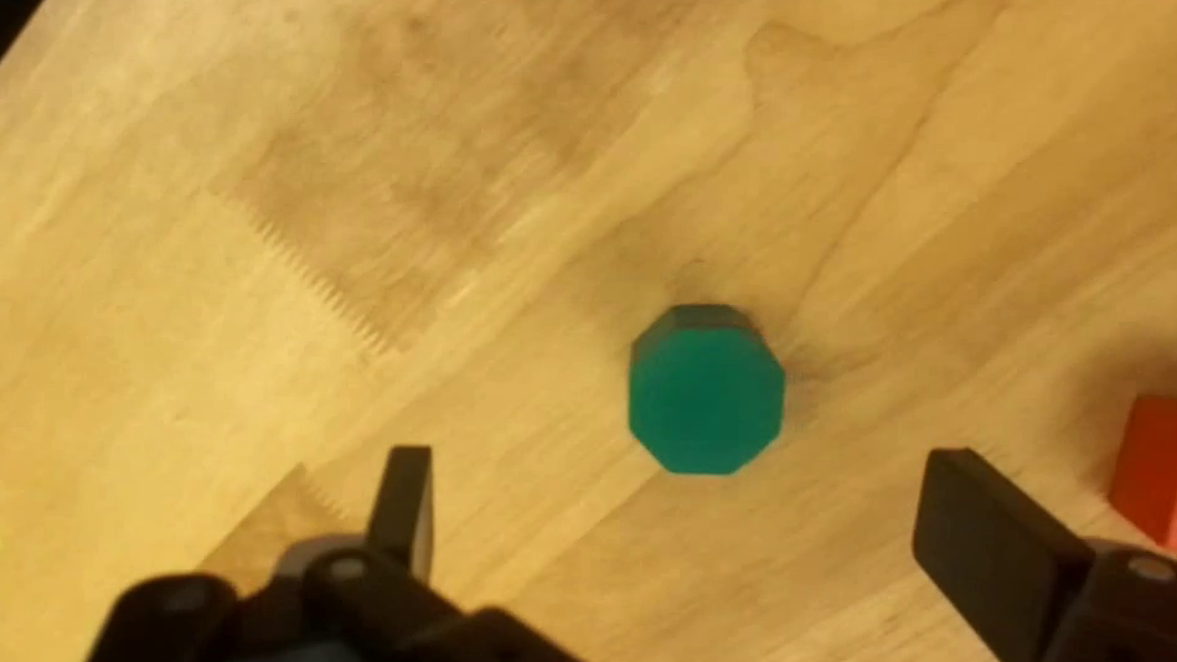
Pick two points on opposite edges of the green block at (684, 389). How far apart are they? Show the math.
True size ≈ 3.6 cm
Edge pixels: (630, 389), (784, 389)
Size in the image = 784 - 630 = 154 px
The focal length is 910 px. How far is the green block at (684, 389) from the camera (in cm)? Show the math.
Depth = focal length · true size / size in the image = 910 · 3.6 / 154 = 21.3 cm
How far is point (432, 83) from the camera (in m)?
0.252
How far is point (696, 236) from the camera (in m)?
0.250
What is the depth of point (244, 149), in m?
0.266
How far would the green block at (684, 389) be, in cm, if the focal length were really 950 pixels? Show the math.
Depth = focal length · true size / size in the image = 950 · 3.6 / 154 = 22.2 cm
